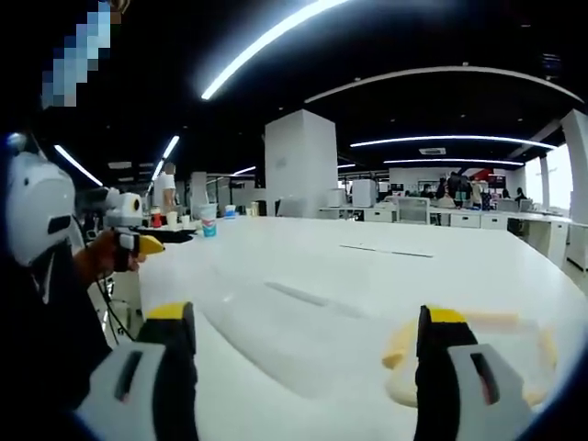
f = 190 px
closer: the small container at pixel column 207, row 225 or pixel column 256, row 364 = Pixel column 256, row 364.
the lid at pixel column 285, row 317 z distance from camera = 0.247 metres.
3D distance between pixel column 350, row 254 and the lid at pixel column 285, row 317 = 0.329 metres.
